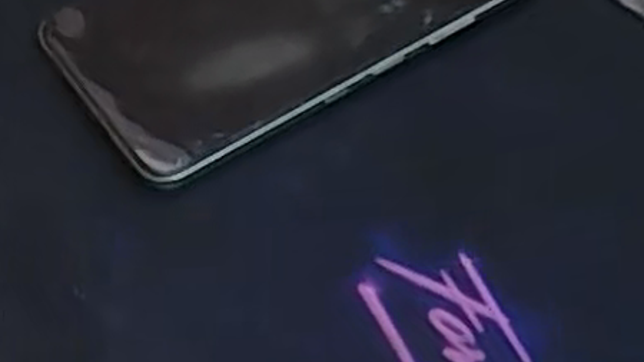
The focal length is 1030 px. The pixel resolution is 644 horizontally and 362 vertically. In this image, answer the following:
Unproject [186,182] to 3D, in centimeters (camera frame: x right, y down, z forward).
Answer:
(-4.1, 0.0, 31.5)

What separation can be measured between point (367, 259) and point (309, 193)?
2.7 centimetres

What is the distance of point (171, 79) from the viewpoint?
329mm

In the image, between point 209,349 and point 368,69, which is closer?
point 209,349

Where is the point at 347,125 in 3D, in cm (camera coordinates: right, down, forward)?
(0.7, -1.8, 33.7)

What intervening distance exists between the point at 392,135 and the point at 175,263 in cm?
8.3

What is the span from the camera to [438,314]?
0.308m

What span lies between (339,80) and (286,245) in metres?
0.056

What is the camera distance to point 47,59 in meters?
0.327

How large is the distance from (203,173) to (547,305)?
0.359ft

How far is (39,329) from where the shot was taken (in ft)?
0.940

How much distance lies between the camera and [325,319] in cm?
30.6

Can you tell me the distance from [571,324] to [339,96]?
0.098m

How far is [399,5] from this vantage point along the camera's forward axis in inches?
13.80

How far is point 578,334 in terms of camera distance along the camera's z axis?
31.7cm

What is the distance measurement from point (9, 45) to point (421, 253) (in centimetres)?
14.8

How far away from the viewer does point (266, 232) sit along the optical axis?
317 millimetres

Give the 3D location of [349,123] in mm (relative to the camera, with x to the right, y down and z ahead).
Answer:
(8, -18, 337)

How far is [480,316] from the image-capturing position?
31.1 cm

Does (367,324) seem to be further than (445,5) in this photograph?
No
